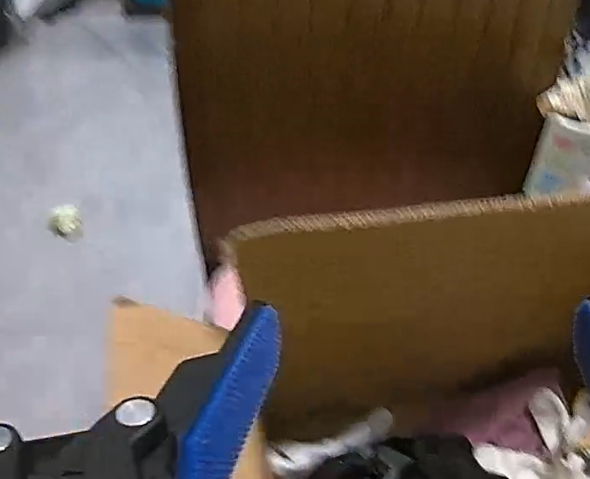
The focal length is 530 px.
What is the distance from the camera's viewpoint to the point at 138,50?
1.810 meters

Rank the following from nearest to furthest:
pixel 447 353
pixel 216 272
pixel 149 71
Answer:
1. pixel 447 353
2. pixel 216 272
3. pixel 149 71

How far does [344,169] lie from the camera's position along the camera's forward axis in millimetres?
518

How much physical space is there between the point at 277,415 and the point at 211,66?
0.293 m

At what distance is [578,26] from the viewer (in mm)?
1437

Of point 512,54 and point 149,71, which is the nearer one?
point 512,54

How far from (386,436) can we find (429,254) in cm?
22.5

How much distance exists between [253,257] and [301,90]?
240mm

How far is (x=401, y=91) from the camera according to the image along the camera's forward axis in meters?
0.469

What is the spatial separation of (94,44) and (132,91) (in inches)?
16.68

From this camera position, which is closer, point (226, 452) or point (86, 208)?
point (226, 452)

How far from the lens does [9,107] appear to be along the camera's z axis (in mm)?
1561

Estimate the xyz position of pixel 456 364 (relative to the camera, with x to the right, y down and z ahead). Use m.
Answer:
(0.123, 0.101, 0.394)

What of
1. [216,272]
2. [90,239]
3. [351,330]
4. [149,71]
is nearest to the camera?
[351,330]

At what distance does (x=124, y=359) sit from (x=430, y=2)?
37.8 cm

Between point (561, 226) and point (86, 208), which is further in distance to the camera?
point (86, 208)

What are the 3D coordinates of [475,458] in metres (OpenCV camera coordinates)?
(0.139, 0.187, 0.394)

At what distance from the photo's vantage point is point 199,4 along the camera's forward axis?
393 mm

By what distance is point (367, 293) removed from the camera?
0.299 m

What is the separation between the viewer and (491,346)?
37.9 centimetres

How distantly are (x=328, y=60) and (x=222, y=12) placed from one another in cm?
10.5

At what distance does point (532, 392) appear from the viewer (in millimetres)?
406

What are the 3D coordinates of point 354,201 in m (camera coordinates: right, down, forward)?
(0.062, -0.040, 0.545)
